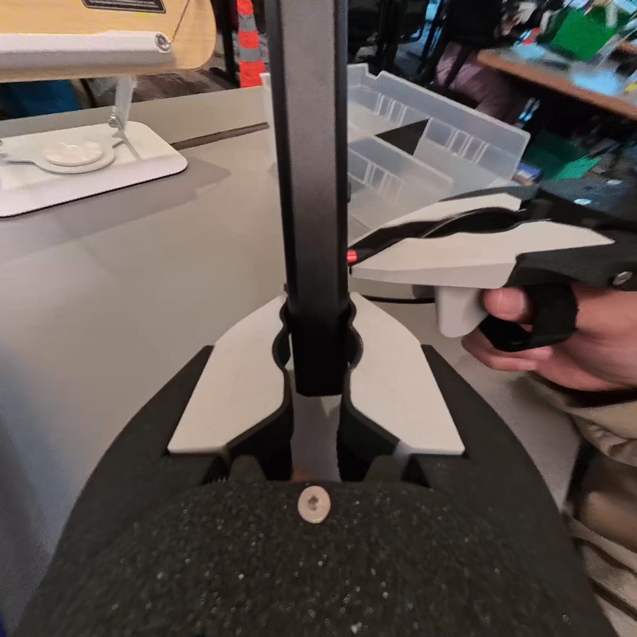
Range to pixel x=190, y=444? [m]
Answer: Around 0.06 metres
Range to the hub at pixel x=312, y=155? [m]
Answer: Around 0.09 metres
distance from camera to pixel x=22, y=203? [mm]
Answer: Around 283 millimetres
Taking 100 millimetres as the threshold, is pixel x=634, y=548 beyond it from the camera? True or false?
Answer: True
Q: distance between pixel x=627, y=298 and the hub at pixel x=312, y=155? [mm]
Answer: Around 153 millimetres
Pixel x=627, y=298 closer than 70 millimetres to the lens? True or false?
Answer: False
